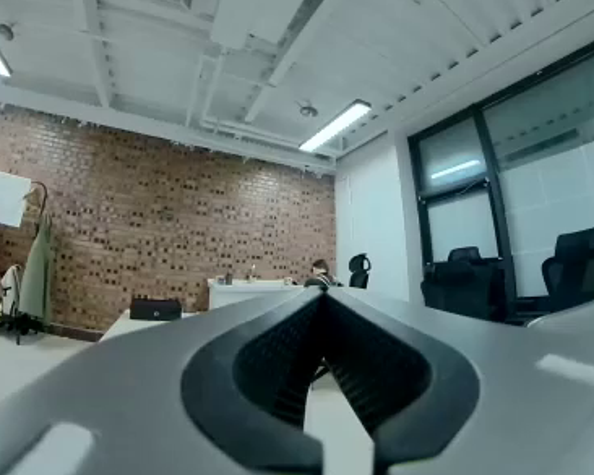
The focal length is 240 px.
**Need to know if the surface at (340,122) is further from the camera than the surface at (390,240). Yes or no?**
no

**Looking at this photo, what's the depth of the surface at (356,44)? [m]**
1.62 m from the camera.

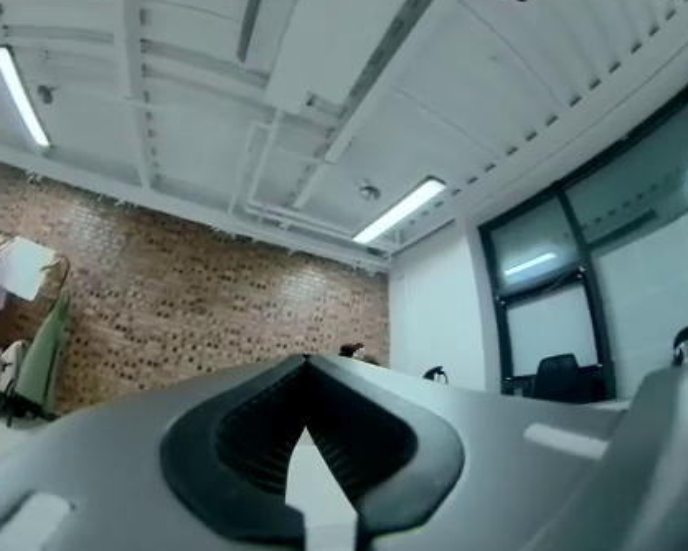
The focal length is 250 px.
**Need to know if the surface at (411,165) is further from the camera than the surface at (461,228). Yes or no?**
no

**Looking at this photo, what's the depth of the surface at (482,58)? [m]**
1.22 m from the camera.

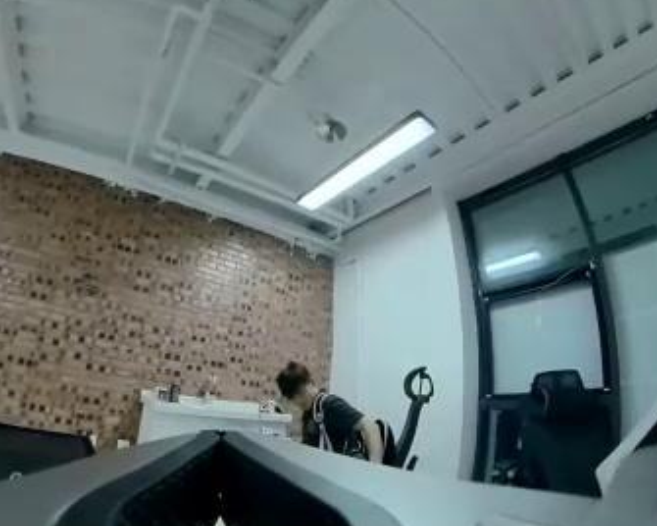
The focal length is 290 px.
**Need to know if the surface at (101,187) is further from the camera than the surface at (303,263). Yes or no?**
no

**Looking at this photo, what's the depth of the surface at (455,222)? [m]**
2.61 m from the camera.

